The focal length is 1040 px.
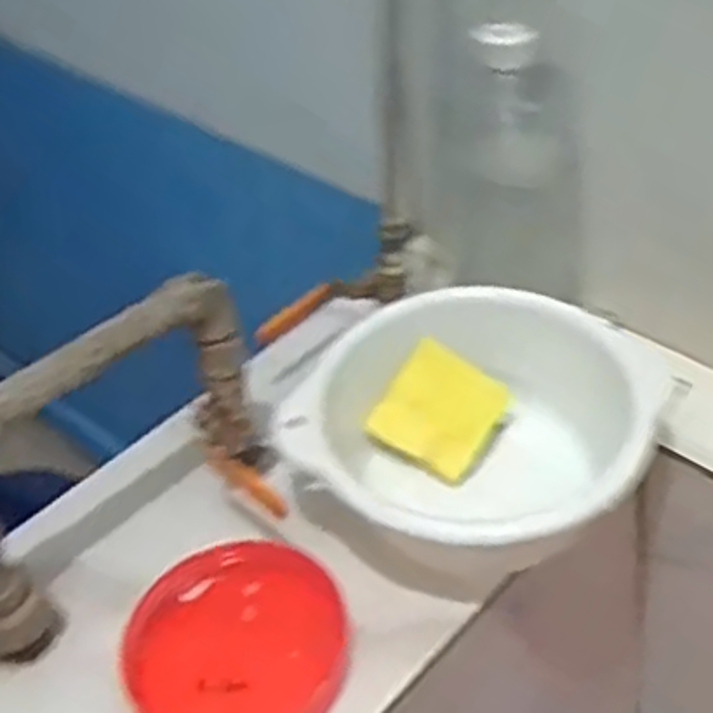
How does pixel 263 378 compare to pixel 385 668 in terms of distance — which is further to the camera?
pixel 263 378

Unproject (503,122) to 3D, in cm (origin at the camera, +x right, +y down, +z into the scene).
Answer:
(9.7, -15.4, 67.4)

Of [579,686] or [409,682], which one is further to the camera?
[579,686]

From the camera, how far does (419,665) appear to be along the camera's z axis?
58.8cm

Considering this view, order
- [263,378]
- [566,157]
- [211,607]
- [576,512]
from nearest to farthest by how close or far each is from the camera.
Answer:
[576,512] < [211,607] < [566,157] < [263,378]

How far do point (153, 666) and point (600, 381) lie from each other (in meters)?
0.306

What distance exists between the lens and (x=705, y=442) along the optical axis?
0.686m

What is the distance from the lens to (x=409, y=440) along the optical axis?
66.6cm

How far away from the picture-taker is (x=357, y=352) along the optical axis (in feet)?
2.186

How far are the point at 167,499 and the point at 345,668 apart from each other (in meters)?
0.178

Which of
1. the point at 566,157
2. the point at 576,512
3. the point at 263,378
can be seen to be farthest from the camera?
the point at 263,378

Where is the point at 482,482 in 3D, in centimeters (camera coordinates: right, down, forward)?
(8.2, 8.1, 67.5)

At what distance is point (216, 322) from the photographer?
0.609 metres

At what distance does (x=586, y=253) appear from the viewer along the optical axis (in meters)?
0.738

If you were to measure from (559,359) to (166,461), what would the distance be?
0.267 metres

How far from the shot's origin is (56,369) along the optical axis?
1.788 ft

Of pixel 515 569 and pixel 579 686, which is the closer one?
pixel 515 569

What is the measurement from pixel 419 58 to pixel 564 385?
26.2cm

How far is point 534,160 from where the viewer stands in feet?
2.293

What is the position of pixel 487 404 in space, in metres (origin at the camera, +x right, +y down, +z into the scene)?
(0.086, 0.031, 0.681)

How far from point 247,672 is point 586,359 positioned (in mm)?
273

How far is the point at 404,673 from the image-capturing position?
0.585 m

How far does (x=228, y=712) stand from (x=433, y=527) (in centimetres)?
14.8
